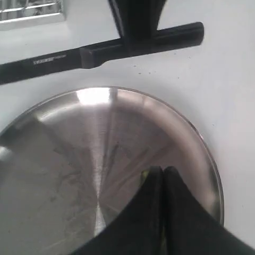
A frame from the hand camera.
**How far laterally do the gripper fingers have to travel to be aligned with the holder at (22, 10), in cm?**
left by 19.6 centimeters

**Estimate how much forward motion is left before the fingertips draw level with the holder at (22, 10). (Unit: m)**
0.302 meters

